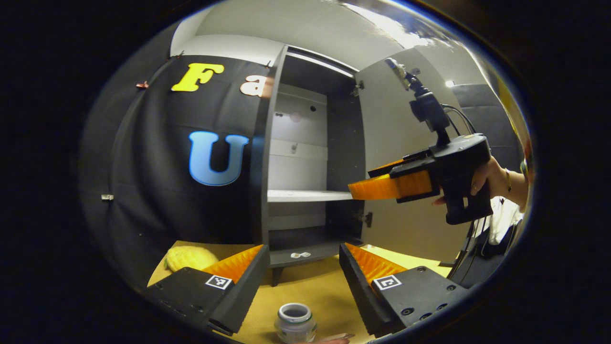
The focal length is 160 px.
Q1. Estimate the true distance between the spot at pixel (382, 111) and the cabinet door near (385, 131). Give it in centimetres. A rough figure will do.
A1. roughly 9cm

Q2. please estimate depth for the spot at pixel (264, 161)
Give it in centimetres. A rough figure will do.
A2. roughly 33cm

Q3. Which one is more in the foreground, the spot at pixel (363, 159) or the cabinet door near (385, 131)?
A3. the cabinet door near (385, 131)

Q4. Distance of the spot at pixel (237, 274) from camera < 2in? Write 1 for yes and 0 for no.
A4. 0

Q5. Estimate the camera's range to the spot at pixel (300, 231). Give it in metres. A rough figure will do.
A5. roughly 0.59m

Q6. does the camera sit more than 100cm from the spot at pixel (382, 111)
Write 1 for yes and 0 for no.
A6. 0

